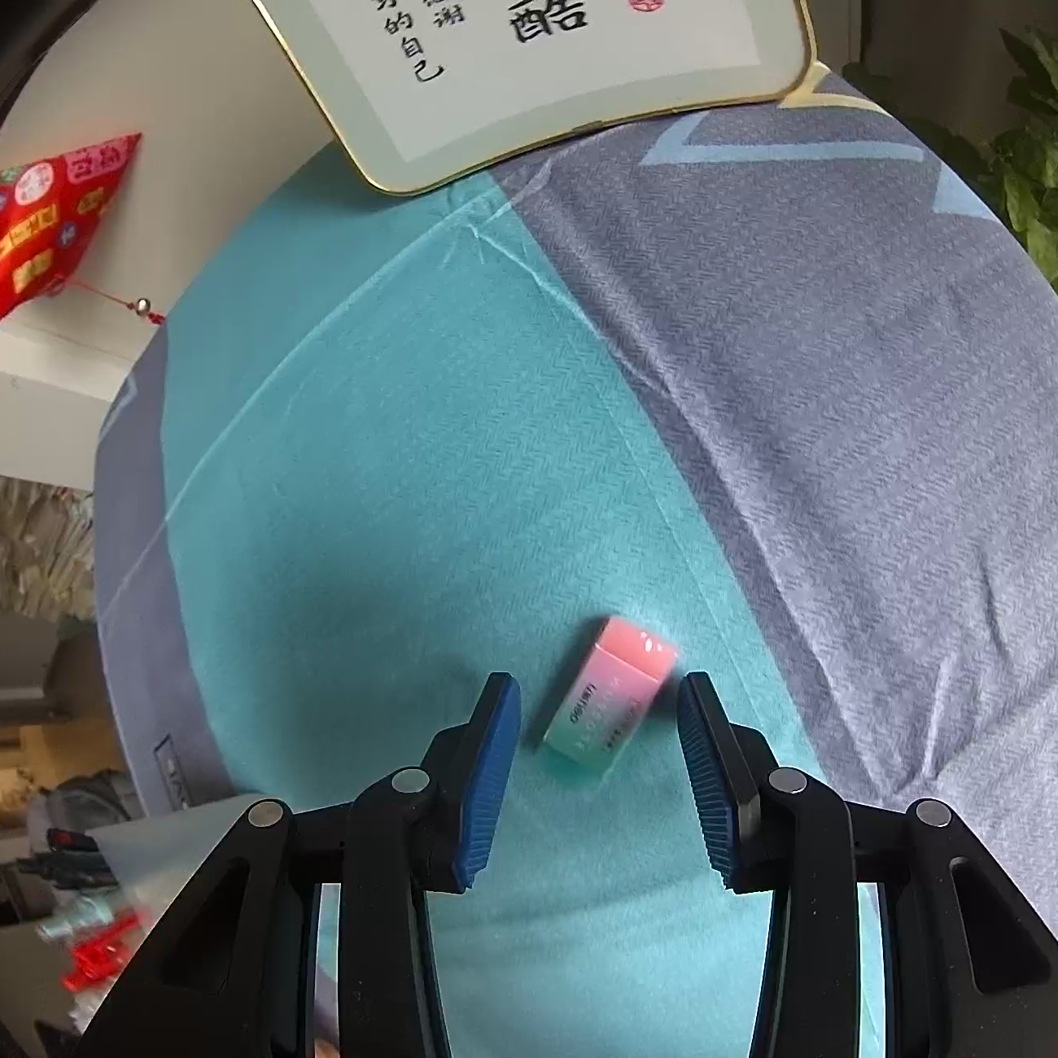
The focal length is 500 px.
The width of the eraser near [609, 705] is 0.8 in.
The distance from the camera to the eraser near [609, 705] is 4.8 in.
